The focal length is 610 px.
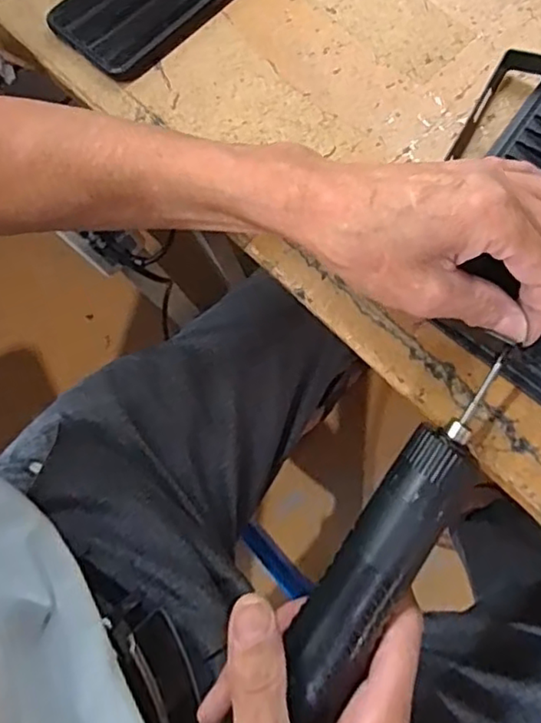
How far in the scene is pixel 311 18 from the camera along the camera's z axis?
0.38 metres

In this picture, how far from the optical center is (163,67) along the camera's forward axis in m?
0.38

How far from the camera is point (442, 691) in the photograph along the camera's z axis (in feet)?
1.73

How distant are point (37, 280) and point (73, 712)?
0.97 m

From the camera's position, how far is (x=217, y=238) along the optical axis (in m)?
0.65

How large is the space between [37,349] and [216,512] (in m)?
0.81

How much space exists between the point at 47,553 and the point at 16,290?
92.4cm

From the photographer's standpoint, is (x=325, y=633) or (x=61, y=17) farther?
(x=61, y=17)

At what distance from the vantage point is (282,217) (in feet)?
0.85

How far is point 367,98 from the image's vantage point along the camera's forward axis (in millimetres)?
361

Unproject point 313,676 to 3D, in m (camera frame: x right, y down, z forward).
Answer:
(0.023, 0.125, 0.319)

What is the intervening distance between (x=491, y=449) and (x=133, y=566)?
10.10 inches

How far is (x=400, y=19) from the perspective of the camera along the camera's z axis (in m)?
0.37

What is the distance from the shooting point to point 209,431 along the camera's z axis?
560 mm

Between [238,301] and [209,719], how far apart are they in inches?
13.66

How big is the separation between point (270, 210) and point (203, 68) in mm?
180

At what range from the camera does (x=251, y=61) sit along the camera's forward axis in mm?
373

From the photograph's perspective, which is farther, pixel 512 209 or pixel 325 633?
pixel 325 633

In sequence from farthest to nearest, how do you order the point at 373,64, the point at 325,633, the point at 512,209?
the point at 373,64 → the point at 325,633 → the point at 512,209

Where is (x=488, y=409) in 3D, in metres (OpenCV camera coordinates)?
(0.114, 0.020, 0.325)

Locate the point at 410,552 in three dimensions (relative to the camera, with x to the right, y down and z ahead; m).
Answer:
(0.065, 0.077, 0.306)

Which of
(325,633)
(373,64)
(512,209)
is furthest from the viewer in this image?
(373,64)
